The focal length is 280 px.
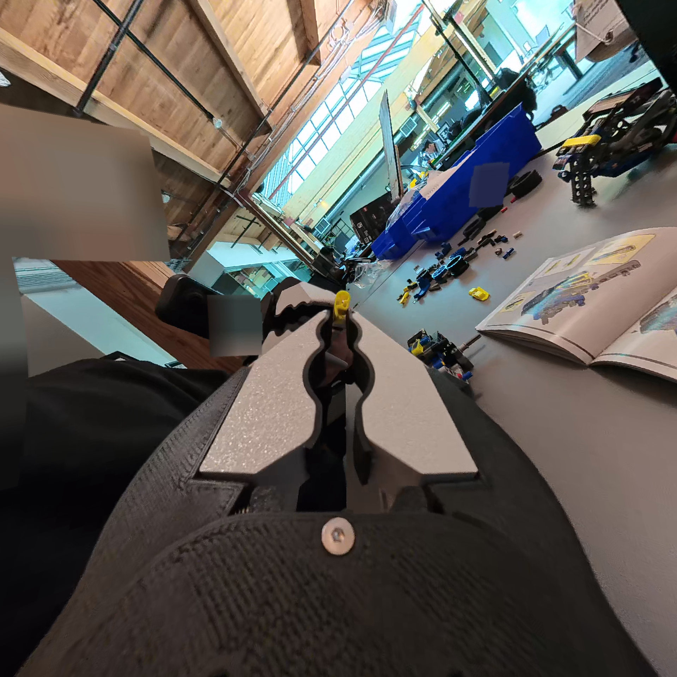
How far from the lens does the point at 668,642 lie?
0.091 meters

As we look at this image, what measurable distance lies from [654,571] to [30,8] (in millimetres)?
3598

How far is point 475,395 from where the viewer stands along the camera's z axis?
238 mm

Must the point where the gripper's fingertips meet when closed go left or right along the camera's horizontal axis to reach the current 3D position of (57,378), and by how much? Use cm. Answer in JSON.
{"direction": "left", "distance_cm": 30.6}

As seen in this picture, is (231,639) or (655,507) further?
(655,507)

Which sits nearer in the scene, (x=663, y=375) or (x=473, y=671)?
(x=473, y=671)

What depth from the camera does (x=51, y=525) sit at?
0.208 m

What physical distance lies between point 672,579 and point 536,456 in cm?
6.7

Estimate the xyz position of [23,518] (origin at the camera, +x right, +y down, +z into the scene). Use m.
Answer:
(-0.224, 0.128, 0.202)

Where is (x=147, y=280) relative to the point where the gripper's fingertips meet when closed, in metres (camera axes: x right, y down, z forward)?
(-0.609, -0.172, 0.753)

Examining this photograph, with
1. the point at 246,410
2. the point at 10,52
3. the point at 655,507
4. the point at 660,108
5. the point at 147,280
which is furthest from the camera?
the point at 10,52

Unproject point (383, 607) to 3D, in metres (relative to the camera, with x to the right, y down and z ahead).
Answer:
(0.007, 0.040, 0.042)

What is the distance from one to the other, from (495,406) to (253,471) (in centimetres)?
20.5

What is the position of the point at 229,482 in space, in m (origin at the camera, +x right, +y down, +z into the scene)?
(-0.024, 0.031, 0.062)

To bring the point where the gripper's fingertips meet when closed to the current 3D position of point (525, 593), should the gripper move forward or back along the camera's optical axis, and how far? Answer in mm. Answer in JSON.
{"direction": "back", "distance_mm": 109}

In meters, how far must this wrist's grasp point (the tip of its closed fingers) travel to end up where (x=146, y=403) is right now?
0.291

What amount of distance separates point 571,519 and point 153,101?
14.634 ft

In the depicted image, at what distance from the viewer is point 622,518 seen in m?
0.119

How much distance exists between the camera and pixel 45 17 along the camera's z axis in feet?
6.432

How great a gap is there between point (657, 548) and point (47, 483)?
36.6cm

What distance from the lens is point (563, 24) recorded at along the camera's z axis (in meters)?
3.682

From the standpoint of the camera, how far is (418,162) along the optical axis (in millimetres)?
4751

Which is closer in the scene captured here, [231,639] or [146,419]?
[231,639]

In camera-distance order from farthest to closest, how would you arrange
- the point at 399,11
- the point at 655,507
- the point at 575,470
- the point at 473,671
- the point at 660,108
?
1. the point at 399,11
2. the point at 660,108
3. the point at 575,470
4. the point at 655,507
5. the point at 473,671

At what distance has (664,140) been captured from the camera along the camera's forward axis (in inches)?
10.72

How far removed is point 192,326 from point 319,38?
5.745 meters

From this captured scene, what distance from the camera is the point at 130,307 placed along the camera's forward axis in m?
0.933
